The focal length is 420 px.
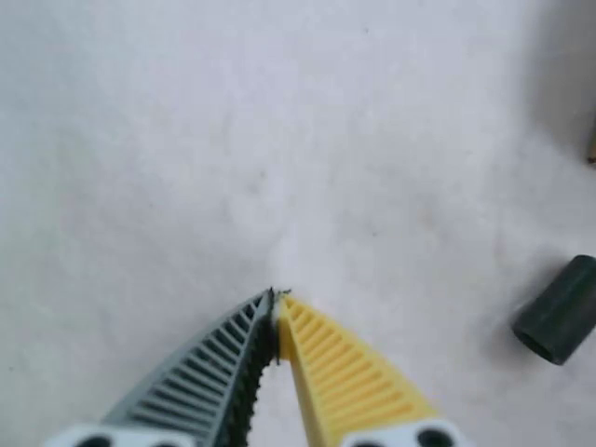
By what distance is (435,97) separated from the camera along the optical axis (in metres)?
0.156

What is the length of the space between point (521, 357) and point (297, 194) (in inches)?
3.79

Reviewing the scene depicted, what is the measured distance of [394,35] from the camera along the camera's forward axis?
15.7cm

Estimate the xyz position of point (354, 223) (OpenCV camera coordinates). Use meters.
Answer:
(0.020, 0.000, 0.149)

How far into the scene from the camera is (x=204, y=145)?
15.0 centimetres

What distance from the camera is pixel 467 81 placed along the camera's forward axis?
0.157 meters

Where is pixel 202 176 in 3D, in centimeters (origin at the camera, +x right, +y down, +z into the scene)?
(-3.4, -1.7, 14.9)

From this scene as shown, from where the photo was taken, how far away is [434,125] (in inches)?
6.08

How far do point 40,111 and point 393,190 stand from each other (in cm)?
12.8

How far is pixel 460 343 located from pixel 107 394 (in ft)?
0.394

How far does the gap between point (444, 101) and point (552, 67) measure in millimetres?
44

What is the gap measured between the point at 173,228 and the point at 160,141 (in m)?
0.032

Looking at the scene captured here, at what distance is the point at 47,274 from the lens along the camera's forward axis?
14.3cm

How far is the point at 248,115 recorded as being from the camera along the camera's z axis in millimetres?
152

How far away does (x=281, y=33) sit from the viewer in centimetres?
15.6

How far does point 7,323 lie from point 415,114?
6.25 inches

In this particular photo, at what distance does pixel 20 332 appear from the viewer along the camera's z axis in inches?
5.52

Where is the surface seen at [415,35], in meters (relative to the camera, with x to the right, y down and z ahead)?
(0.044, -0.070, 0.158)
